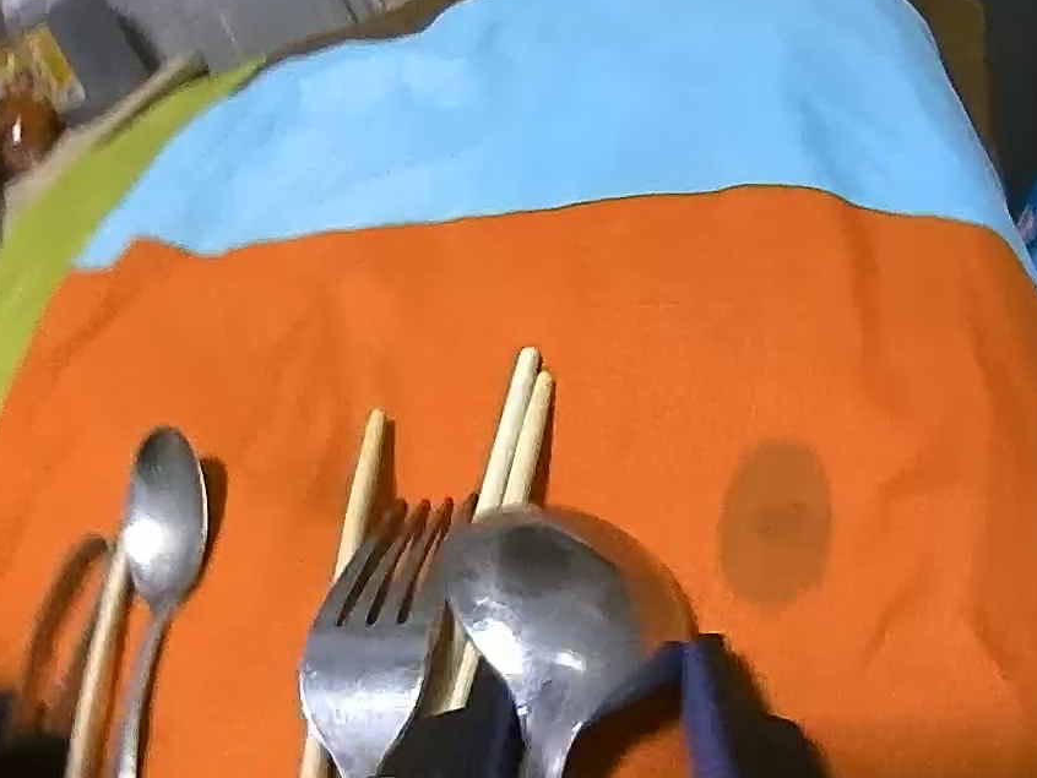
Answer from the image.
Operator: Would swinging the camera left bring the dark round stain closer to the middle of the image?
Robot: No.
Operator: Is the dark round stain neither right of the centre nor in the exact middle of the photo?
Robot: No.
